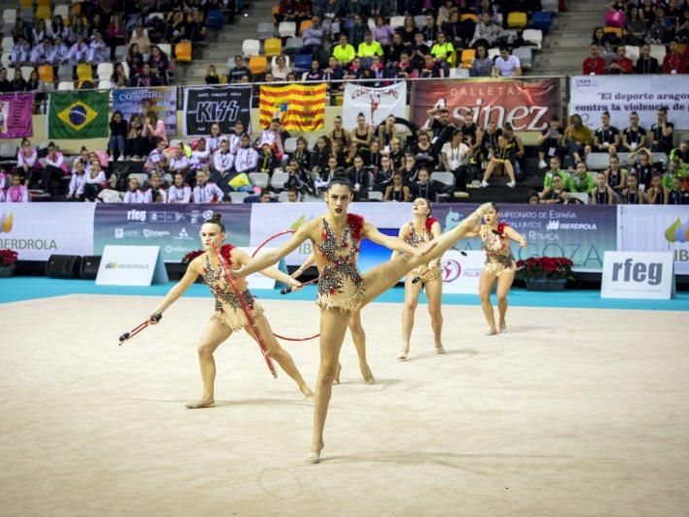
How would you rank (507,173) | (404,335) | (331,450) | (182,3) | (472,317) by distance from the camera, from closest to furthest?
1. (331,450)
2. (404,335)
3. (472,317)
4. (507,173)
5. (182,3)

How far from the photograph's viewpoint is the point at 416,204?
1103cm

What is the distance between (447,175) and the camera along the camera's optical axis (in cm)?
2133

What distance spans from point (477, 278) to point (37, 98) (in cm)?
1617

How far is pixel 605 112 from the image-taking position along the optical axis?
21329 mm

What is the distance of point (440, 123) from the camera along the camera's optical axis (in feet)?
72.9

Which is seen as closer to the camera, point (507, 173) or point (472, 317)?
point (472, 317)

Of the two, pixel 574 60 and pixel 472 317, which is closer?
pixel 472 317

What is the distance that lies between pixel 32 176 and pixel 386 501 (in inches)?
896

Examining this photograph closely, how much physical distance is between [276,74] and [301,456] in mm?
20449

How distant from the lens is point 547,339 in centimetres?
1243

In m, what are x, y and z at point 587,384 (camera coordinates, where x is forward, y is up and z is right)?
(9.17, -1.32, 2.55)

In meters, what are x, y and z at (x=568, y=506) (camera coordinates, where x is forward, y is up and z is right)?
(5.28, -1.50, 1.35)

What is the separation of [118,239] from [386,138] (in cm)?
737

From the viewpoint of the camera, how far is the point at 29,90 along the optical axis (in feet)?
92.3

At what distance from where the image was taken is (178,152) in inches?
952

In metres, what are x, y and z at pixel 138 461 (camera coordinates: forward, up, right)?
(6.36, -1.48, -1.51)

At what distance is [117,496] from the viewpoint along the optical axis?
554 cm

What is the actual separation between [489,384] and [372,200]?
12027 millimetres

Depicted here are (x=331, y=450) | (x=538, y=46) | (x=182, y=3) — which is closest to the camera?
(x=331, y=450)

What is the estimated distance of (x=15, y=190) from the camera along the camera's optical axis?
24.2 m

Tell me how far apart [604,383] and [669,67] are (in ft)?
51.3

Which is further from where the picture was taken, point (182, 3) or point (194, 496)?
point (182, 3)
